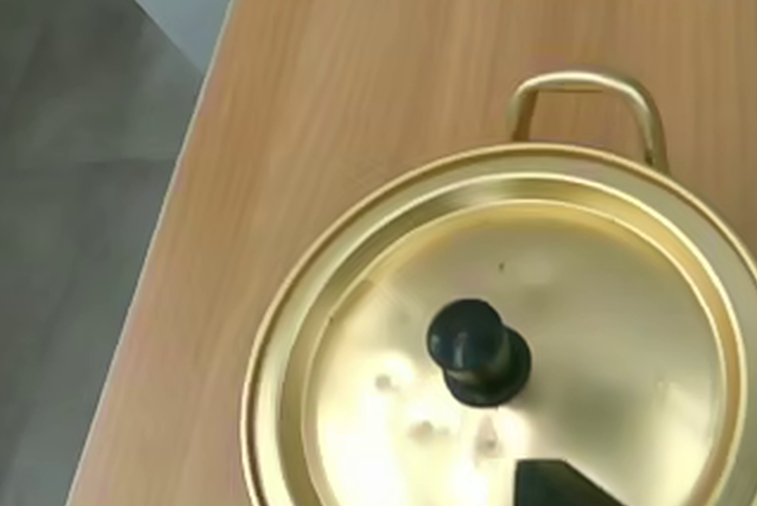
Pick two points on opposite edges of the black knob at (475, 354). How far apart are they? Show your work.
Actual size ~ 2.3 cm
Edges: (447, 381), (506, 326)
Apparent size = sqrt((506 - 447)**2 + (381 - 326)**2) = 81 px
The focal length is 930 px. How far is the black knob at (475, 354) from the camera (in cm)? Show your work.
Depth = focal length * actual size / apparent size = 930 * 2.3 / 81 = 26.4 cm
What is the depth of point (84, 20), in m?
1.815
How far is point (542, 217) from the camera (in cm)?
30.4
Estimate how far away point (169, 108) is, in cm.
158.5
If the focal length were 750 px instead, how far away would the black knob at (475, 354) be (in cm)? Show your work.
Depth = focal length * actual size / apparent size = 750 * 2.3 / 81 = 21.3 cm
